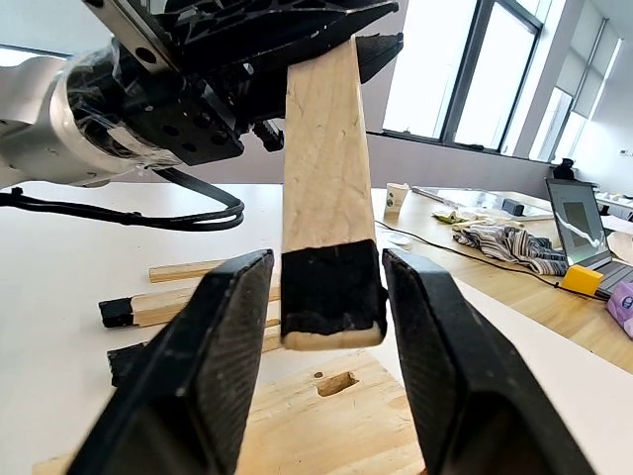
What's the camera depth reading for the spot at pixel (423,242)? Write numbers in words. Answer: twenty-nine inches
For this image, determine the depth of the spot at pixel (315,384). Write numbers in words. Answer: ten inches
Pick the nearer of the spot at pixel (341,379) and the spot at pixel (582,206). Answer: the spot at pixel (341,379)
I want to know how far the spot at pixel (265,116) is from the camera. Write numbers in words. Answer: seven inches
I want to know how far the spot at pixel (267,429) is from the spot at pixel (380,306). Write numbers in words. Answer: six inches
